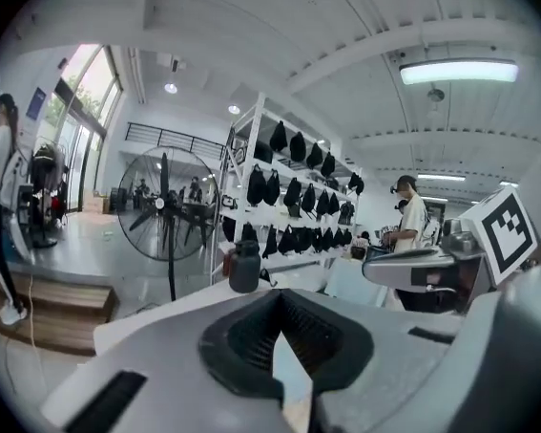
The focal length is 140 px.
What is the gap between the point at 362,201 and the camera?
4.897 metres

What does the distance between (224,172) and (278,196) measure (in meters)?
0.697

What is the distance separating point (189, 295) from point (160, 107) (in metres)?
6.752

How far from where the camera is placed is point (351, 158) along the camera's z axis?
120.26 inches

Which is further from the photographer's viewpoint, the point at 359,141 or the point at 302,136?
the point at 359,141

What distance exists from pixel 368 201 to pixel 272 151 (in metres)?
5.057

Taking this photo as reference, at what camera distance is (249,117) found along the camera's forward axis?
115.3 cm

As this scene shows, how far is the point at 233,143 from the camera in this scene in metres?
1.539

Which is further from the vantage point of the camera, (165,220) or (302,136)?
(302,136)

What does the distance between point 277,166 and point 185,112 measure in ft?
19.849

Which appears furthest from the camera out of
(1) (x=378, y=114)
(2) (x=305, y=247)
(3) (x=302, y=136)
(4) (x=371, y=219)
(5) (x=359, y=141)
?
(4) (x=371, y=219)

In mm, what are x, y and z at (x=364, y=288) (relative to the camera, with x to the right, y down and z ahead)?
(1015, 782, 1283)

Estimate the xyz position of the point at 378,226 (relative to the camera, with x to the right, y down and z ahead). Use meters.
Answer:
(3.949, 0.354, 4.495)

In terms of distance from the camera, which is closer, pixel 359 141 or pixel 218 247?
pixel 218 247

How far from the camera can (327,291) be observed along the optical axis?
5.377 feet

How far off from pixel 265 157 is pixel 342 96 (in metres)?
1.725

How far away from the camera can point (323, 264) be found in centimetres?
267.3

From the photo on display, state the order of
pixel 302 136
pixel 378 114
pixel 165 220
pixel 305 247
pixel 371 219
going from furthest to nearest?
pixel 371 219 > pixel 378 114 > pixel 305 247 > pixel 302 136 > pixel 165 220

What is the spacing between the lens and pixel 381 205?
4.477 metres

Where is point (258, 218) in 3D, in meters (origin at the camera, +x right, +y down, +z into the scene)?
(-0.096, 0.015, 1.109)

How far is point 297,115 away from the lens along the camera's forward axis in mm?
2025

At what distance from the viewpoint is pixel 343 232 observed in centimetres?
192.1

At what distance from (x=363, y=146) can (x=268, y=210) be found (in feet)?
9.520
